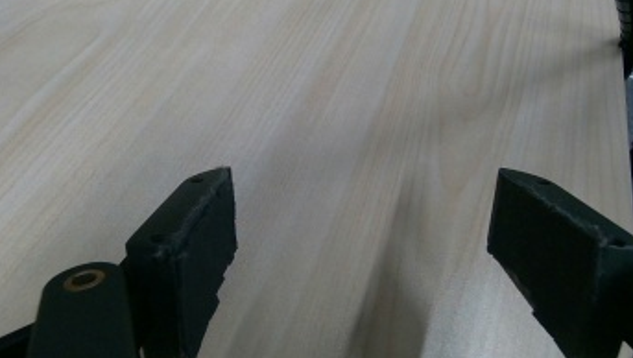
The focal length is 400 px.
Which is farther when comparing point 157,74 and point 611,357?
point 157,74

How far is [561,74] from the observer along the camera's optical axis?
0.18 metres

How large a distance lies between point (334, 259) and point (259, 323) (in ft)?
0.10

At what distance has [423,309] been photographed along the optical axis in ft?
0.41

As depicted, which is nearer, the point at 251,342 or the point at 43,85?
the point at 251,342

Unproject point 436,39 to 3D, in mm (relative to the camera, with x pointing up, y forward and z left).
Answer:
(67, 190, -58)

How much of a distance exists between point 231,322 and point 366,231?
52 mm

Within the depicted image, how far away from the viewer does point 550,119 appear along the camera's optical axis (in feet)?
0.56

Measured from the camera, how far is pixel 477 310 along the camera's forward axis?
127 mm

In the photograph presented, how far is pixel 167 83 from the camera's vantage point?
16.4 centimetres

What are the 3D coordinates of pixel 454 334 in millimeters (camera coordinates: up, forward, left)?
(-48, 123, -43)

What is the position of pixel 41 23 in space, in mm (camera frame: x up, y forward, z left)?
(68, 176, 120)

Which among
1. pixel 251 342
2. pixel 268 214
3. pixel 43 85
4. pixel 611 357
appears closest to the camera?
pixel 611 357

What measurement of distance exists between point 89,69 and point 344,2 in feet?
0.39

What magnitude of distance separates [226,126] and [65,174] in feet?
0.19

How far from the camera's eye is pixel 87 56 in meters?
0.17

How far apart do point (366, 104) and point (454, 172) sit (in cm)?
4.5

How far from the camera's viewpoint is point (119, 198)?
0.451ft

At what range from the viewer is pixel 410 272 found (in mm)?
132

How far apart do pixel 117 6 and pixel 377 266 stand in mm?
164

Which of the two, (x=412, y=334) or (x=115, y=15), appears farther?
(x=115, y=15)

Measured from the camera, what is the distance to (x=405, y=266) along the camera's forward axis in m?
0.13

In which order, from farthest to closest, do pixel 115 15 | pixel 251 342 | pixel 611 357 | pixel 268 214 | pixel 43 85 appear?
pixel 115 15 → pixel 43 85 → pixel 268 214 → pixel 251 342 → pixel 611 357
